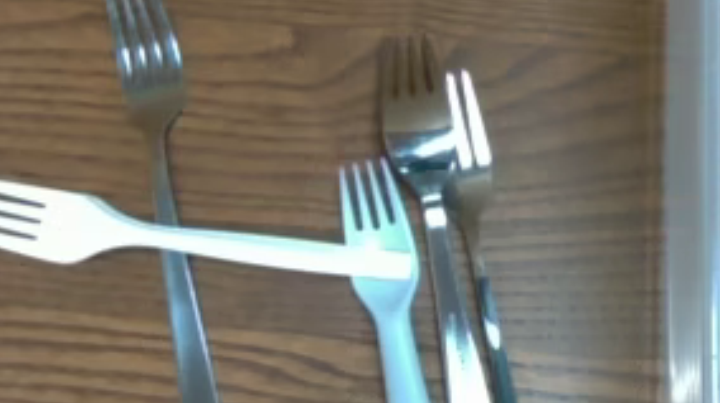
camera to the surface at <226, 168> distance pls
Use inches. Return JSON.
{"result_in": 12.8}
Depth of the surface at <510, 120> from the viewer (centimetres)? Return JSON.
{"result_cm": 31.7}
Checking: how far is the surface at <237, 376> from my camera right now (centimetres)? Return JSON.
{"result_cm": 30.2}
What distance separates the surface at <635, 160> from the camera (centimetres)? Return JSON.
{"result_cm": 30.6}
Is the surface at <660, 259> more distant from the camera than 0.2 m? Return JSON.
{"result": true}
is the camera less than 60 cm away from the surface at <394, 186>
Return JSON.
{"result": true}
